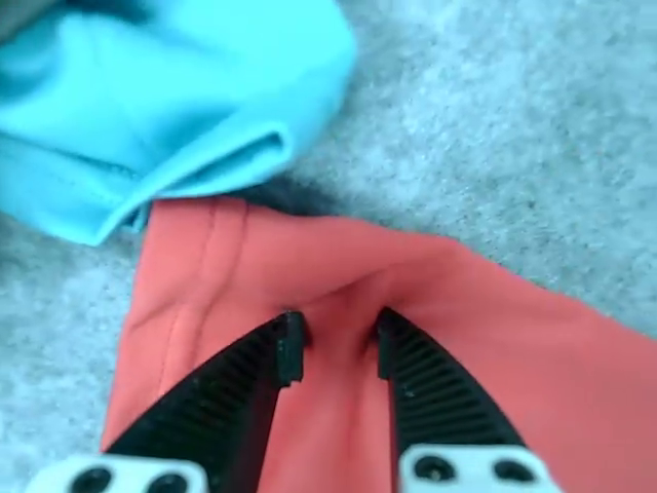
Point column 443, row 19 appears at a camera distance of ninety-three millimetres.
Along the camera's viewing axis, the red shirt @ column 493, row 340 is one hundred twenty-four millimetres out.
Along the camera's viewing axis, the light blue shirt @ column 155, row 92 is ninety-two millimetres out.
Point column 408, row 380 has a depth from the camera of ninety-six millimetres.
The distance from the light blue shirt @ column 155, row 92 to the red shirt @ column 493, row 340 is one hundred one millimetres.
From where the picture was taken, point column 530, row 465 is about seventy-two millimetres away.
The photo places point column 56, row 320 at a depth of one hundred twenty-two millimetres.
The distance from point column 530, row 465 to point column 408, row 380 is twenty-eight millimetres.
